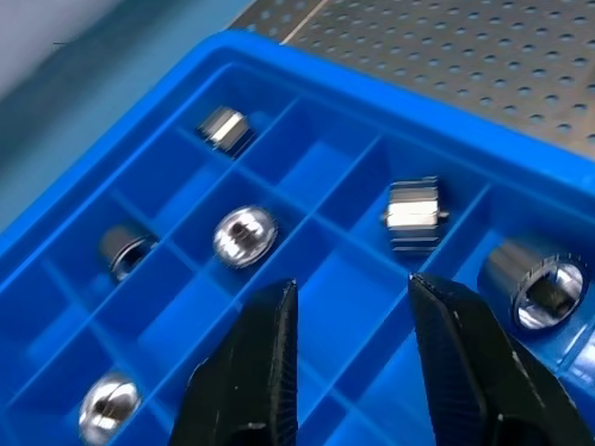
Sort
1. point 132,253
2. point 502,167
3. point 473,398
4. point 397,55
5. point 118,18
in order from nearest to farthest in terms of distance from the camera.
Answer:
point 473,398 < point 502,167 < point 132,253 < point 397,55 < point 118,18

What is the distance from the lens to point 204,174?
0.948 ft

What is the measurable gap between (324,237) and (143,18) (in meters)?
0.312

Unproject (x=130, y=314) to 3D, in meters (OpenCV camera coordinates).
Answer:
(-0.085, 0.047, 0.240)

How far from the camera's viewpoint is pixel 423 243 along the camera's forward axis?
20.9 cm

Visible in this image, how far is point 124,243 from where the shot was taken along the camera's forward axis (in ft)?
0.831

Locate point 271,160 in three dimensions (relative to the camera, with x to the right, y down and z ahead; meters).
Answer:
(-0.014, -0.034, 0.257)

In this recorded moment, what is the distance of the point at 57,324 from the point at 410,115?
218 millimetres

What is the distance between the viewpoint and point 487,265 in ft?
0.614

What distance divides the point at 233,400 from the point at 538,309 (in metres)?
0.155

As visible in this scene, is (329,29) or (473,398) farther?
(329,29)

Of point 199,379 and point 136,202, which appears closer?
point 199,379

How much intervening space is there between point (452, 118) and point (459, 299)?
124mm

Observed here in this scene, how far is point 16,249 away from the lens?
0.823 ft

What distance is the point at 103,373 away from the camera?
23.5cm

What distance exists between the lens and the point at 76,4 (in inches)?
17.93

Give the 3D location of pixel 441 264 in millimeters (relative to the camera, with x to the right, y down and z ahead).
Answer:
(59, 17, 191)

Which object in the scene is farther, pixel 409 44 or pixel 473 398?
pixel 409 44

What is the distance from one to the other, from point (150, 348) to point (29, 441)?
0.209 feet

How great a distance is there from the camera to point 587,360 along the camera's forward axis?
0.581ft

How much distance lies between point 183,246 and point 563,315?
0.175 meters

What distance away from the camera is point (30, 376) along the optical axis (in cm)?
23.9

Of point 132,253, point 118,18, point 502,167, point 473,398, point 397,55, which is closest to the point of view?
point 473,398
